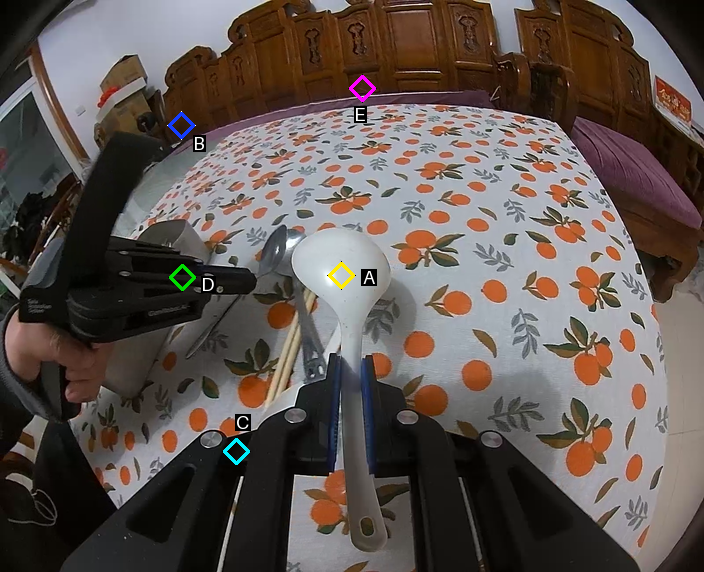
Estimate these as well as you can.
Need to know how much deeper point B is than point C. 129.7 centimeters
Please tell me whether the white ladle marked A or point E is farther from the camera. point E
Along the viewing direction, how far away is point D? 14.7 centimeters
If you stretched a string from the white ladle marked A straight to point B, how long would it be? 209.7 centimeters
